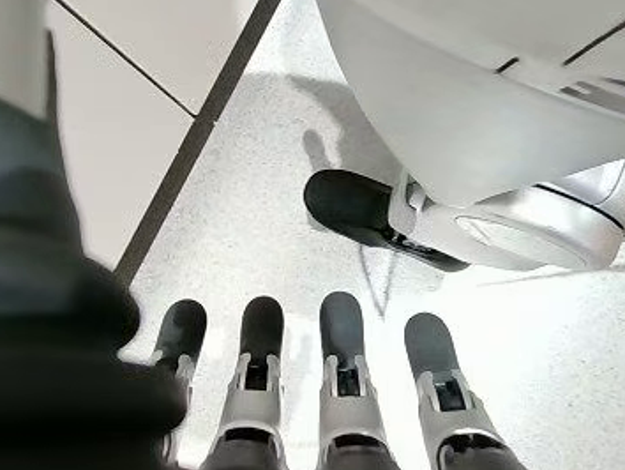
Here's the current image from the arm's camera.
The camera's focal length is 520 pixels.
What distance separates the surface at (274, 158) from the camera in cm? That's 60.7 centimetres.
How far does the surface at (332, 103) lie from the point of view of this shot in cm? It's 61.1 centimetres away.
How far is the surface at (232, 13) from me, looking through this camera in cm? Approximately 50.1 centimetres.
